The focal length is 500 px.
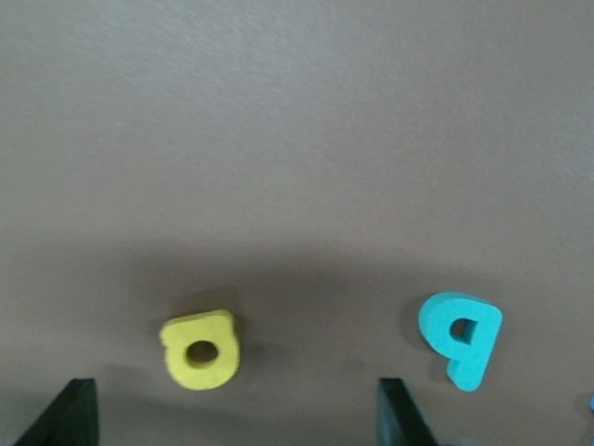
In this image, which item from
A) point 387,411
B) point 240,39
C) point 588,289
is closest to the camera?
point 387,411

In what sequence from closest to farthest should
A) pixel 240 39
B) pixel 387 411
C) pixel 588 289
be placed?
pixel 387 411 → pixel 240 39 → pixel 588 289

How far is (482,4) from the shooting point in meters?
0.169

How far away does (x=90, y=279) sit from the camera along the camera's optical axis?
0.168m

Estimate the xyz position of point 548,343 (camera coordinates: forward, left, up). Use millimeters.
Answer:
(186, -90, -43)

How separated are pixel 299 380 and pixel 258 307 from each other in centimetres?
3.1

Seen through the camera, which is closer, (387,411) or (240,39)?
(387,411)

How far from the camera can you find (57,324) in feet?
0.554

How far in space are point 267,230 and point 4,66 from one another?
0.103 meters

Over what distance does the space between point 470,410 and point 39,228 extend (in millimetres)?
166

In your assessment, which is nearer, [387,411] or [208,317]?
[387,411]

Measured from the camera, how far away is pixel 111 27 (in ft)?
0.521

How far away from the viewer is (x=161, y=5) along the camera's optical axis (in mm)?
159

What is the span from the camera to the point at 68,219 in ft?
0.541

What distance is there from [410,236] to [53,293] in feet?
0.409

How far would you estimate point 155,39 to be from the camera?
0.527ft

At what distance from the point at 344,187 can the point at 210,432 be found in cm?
9.9

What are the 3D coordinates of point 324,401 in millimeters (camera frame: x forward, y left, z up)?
(181, -9, -63)

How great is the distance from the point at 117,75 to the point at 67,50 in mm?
18

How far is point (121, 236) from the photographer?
0.167m

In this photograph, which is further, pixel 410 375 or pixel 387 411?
pixel 410 375

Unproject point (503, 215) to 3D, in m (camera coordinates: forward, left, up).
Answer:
(0.179, -0.072, 0.003)

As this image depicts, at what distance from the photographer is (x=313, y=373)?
179 millimetres
